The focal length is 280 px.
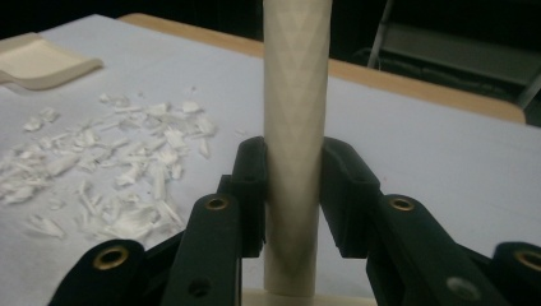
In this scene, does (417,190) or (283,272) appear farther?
(417,190)

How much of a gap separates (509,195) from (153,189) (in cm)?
32.8

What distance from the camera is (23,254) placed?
20.6 cm

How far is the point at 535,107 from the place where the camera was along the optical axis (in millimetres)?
1323

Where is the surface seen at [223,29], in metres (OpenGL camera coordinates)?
(-0.254, 0.678, -1.526)

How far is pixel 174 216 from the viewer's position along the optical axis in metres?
0.232

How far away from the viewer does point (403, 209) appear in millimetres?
70

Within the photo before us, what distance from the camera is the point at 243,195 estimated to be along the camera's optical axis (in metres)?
0.076

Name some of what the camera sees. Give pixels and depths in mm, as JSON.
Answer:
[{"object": "hand brush", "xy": [296, 128], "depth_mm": 87}]

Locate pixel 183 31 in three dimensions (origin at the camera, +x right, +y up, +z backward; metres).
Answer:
(-0.178, 0.249, -0.566)

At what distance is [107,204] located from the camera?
0.785 feet

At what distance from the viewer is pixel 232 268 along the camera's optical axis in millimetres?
53

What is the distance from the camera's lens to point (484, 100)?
40.7 centimetres

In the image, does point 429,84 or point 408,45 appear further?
point 408,45

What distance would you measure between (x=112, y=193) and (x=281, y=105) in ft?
0.735

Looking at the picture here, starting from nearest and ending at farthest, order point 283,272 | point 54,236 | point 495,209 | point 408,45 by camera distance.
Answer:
point 283,272 < point 54,236 < point 495,209 < point 408,45

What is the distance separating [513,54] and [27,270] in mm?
1793

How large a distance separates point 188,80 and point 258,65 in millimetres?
111
